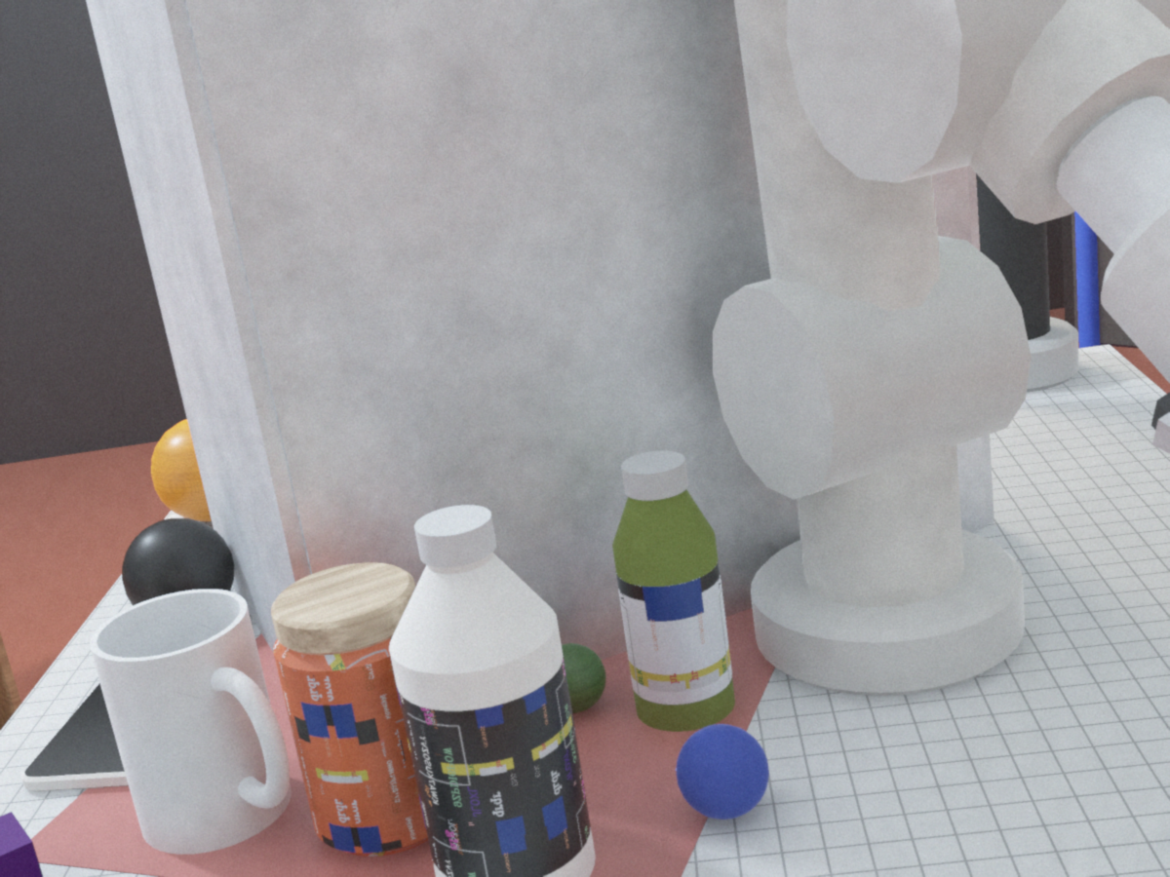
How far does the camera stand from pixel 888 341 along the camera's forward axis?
0.663 m

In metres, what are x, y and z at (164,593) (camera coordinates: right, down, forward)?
(-0.249, 0.092, 0.865)

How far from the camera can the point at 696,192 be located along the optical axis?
0.737 meters

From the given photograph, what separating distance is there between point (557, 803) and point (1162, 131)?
0.334 metres

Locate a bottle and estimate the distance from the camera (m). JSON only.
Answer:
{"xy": [488, 711], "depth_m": 0.556}

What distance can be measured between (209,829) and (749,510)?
12.77 inches

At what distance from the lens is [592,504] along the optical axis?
756 millimetres

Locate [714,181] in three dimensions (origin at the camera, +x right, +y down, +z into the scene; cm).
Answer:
(6.5, -13.0, 74.0)

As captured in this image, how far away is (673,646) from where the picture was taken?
686 millimetres

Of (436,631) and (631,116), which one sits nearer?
(436,631)

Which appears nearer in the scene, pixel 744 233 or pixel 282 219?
pixel 282 219

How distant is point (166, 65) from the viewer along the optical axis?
65.4cm

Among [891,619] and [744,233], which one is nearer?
[891,619]

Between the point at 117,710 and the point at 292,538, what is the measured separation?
0.111 m

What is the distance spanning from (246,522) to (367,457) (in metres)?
0.143

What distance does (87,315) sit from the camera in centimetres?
395.5

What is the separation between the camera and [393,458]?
70.4 cm

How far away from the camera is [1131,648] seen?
0.717m
